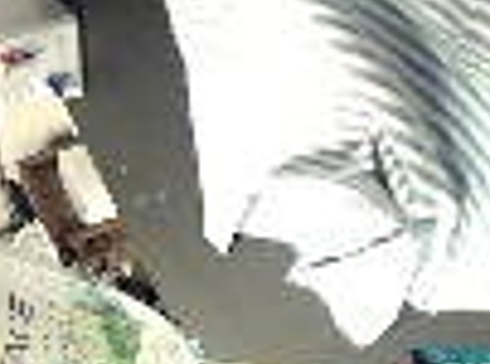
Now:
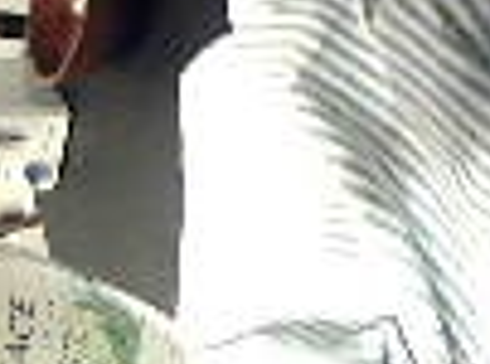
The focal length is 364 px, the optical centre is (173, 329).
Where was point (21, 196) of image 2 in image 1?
[56, 110]
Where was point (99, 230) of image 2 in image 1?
[123, 119]
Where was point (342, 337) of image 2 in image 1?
[338, 162]
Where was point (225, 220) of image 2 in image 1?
[221, 73]
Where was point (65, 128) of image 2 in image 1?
[76, 33]
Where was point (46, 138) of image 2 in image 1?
[57, 47]
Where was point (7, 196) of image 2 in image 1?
[48, 118]
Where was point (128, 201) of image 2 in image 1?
[140, 83]
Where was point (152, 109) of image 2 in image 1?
out of view
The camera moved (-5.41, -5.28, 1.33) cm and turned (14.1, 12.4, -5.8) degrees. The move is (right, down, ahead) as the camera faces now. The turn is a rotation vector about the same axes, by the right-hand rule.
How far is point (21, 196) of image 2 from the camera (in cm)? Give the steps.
Same point in image 1: (56, 110)
Lens distortion: too large to triangulate
Estimated depth ≈ 130.2 cm
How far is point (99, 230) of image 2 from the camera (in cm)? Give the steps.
Same point in image 1: (123, 119)
Lens distortion: too large to triangulate
Estimated depth ≈ 53.6 cm
